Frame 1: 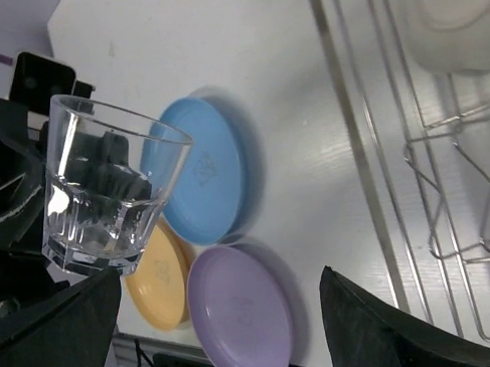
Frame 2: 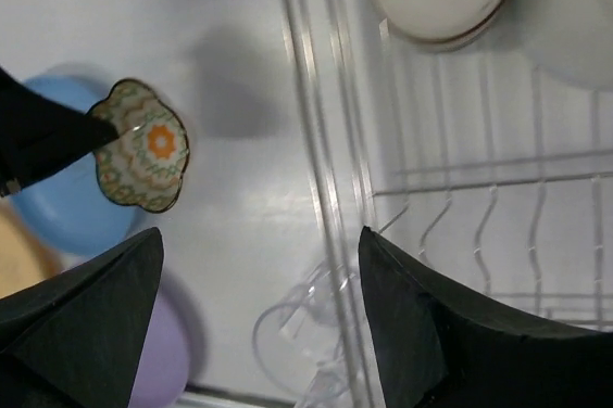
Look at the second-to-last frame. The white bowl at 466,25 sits 23 cm from the gripper's fingertips.
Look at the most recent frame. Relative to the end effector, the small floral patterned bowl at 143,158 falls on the left.
